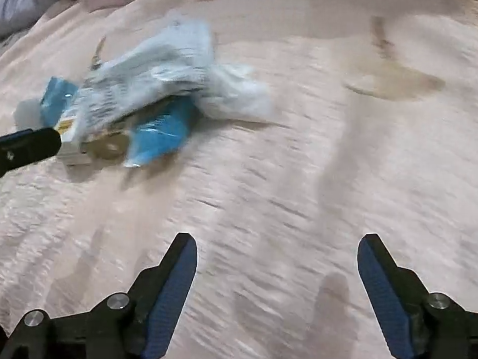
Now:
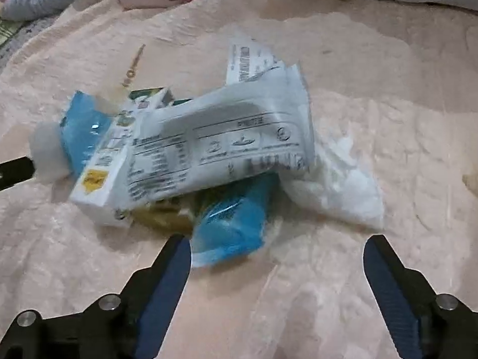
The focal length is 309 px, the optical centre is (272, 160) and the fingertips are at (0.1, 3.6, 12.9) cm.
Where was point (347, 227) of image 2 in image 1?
[242, 124]
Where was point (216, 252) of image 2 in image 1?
[147, 153]
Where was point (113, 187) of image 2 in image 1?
[77, 125]
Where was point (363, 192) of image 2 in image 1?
[253, 97]
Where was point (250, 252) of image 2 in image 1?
[172, 150]
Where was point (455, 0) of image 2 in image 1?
out of view
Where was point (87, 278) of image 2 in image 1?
[58, 209]
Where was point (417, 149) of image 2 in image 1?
[304, 67]
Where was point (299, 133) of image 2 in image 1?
[203, 60]
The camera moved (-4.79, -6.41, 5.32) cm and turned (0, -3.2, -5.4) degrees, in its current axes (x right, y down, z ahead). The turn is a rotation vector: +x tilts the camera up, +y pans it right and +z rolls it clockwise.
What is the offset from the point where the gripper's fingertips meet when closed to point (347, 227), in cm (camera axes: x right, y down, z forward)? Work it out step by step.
In image 1: (242, 124)
Lens distortion: small
Without the rotation = (242, 124) rotated by (0, 3.2, 5.4) degrees = (263, 122)
Shift in y = 122 − 227 = -105 px
Pixels from centre = 122 − 160 = -38 px
Depth = (focal length × move down − pixels from centre × move ahead) / shift = (309 × (-6.41) − (-38) × 5.32) / (-105) = (-1980.69 − (-202.16)) / (-105) = -1778.53 / (-105) = 16.9 cm
Right of the camera ≈ 4.3 cm
Down from the camera ≈ 3.8 cm
From the fingertips = (right, down, depth) − fingertips = (4.3, 3.8, 16.9) − (0.1, 3.6, 12.9) = (4.2, 0.2, 4.0) cm
Would closing now pinch that exact spot? no
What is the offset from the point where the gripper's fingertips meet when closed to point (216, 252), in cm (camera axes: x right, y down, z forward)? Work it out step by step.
In image 1: (147, 153)
Lens distortion: small
Without the rotation = (147, 153) rotated by (0, 3.2, 5.4) degrees = (168, 142)
Shift in y = 142 − 252 = -110 px
Pixels from centre = 142 − 160 = -18 px
Depth = (focal length × move down − pixels from centre × move ahead) / shift = (309 × (-6.41) − (-18) × 5.32) / (-110) = (-1980.69 − (-95.76)) / (-110) = -1884.93 / (-110) = 17.1 cm
Right of the camera ≈ -3.2 cm
Down from the camera ≈ 5.3 cm
From the fingertips = (right, down, depth) − fingertips = (-3.2, 5.3, 17.1) − (0.1, 3.6, 12.9) = (-3.3, 1.7, 4.2) cm
Would closing now pinch that exact spot? no
